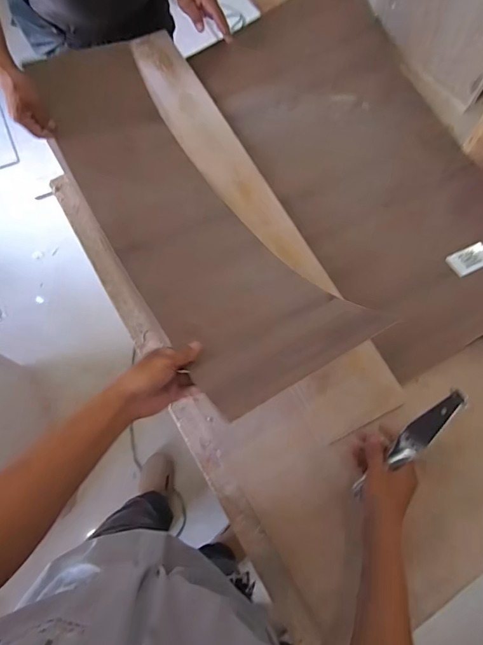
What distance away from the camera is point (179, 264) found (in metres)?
0.657

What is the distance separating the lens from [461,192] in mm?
794

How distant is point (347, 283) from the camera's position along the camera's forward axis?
79.5cm

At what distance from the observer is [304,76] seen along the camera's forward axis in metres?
0.907

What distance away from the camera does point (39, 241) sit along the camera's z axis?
1.632 metres

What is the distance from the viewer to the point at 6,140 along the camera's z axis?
1762 mm

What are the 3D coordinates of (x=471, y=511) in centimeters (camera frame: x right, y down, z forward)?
(35.4, 29.1, 60.0)

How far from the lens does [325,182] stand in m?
0.841

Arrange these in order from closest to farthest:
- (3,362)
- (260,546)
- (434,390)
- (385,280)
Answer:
(260,546)
(434,390)
(385,280)
(3,362)

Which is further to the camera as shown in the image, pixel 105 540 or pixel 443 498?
pixel 443 498

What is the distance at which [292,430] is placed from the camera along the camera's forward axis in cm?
64.4

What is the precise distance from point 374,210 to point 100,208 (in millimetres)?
553

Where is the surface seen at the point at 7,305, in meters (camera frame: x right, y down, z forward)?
(-0.908, -0.068, 1.516)

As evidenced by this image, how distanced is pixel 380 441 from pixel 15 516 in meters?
0.433

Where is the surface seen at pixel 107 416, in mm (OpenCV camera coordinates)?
(-150, 105, 434)

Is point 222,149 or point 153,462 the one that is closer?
point 222,149

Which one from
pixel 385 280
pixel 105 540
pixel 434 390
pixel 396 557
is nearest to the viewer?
pixel 396 557

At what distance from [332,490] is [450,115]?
0.874 meters

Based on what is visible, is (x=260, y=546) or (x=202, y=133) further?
(x=202, y=133)

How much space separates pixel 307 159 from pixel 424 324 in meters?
0.434

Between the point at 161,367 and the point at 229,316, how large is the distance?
5.71 inches

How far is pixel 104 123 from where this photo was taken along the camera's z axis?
794 millimetres

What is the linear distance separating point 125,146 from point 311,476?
731 mm
